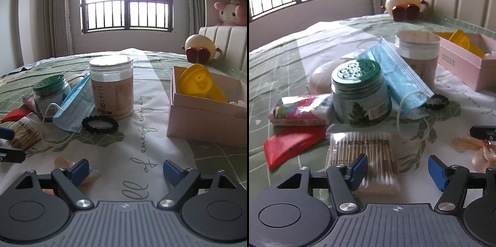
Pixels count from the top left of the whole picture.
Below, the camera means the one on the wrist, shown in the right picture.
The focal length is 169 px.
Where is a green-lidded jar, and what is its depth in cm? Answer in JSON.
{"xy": [358, 95], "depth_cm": 19.0}
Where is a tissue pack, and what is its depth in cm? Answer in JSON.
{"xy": [298, 109], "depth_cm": 21.4}
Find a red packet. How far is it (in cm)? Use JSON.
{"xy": [291, 145], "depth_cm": 18.7}
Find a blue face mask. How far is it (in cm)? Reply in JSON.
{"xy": [399, 73], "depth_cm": 23.9}
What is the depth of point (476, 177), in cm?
8.7
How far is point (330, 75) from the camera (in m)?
0.26
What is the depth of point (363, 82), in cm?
18.5
